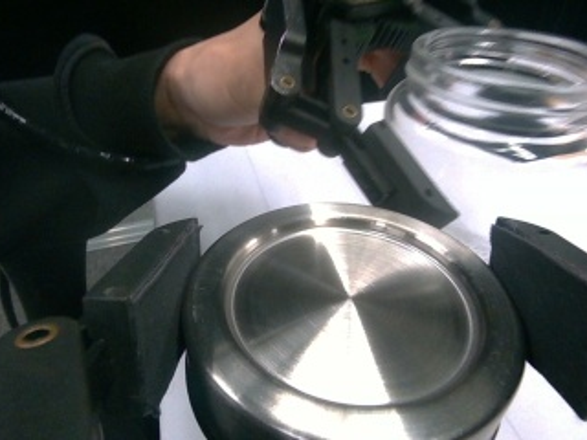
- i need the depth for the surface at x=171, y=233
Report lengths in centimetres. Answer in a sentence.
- The surface at x=171, y=233 appears at a camera distance of 8.6 centimetres.
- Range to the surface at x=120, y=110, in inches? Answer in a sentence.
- The z-distance from the camera to the surface at x=120, y=110 is 9.3 inches.
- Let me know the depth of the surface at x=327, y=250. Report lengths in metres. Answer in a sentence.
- The estimated depth of the surface at x=327, y=250 from the camera is 0.089 metres.
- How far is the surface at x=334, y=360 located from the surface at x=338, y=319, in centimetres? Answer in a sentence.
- The direct distance between the surface at x=334, y=360 and the surface at x=338, y=319 works out to 0.9 centimetres.
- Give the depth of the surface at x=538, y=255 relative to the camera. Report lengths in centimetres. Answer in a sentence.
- Seen from the camera, the surface at x=538, y=255 lies at a depth of 7.8 centimetres.
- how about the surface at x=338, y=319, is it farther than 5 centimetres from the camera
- Yep
